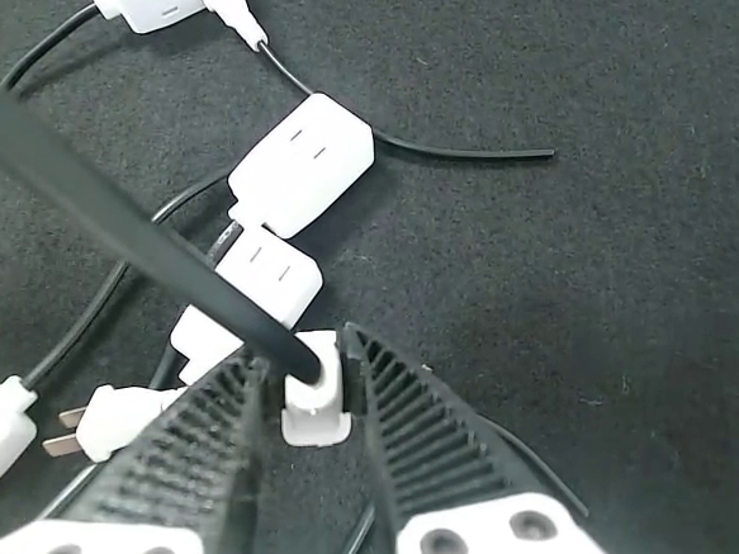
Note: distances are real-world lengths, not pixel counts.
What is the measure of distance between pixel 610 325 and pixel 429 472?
4.93 inches

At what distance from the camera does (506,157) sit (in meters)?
0.214

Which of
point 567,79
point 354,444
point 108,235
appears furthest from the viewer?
point 567,79

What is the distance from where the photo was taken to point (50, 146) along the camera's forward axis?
0.066 metres

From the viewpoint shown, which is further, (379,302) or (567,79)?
(567,79)

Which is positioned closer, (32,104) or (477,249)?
(477,249)

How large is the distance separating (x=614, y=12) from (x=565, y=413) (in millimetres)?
159

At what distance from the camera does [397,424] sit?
3.95 inches

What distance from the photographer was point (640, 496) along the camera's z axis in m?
0.176

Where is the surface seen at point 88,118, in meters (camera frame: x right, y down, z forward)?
(-0.116, -0.065, 0.235)

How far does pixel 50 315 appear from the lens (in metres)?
0.209

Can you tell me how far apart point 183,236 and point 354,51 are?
4.02 inches

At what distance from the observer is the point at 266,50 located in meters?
0.232

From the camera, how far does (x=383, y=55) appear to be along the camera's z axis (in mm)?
233

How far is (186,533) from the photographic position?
76mm

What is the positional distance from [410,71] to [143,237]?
177mm

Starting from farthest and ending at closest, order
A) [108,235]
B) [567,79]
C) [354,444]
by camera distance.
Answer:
[567,79] → [354,444] → [108,235]

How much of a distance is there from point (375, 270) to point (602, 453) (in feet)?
0.304

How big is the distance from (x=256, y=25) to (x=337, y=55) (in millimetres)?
34

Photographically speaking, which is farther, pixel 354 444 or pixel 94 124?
pixel 94 124

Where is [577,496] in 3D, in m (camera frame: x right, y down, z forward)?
(0.063, 0.066, 0.178)

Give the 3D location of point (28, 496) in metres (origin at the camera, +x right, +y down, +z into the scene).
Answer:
(-0.113, 0.073, 0.189)

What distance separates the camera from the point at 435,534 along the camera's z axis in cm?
7.9
